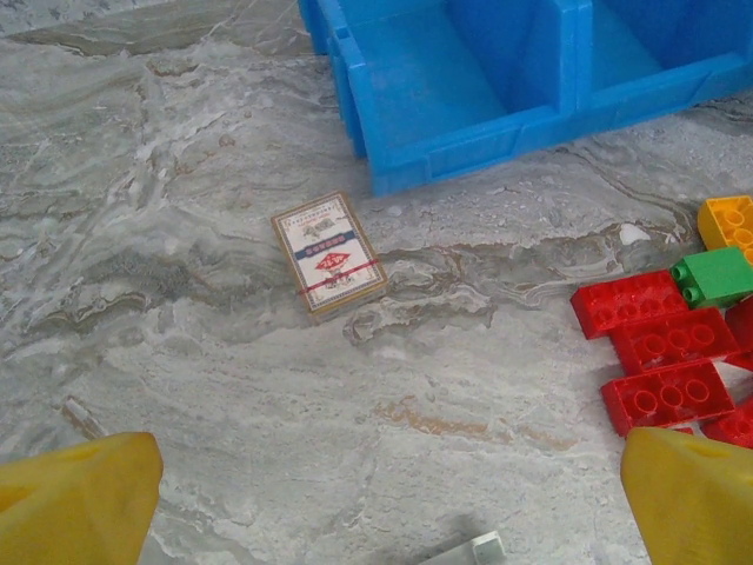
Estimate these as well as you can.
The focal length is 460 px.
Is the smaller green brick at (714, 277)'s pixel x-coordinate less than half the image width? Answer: no
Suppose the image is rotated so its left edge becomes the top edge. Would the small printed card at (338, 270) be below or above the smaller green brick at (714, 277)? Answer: above
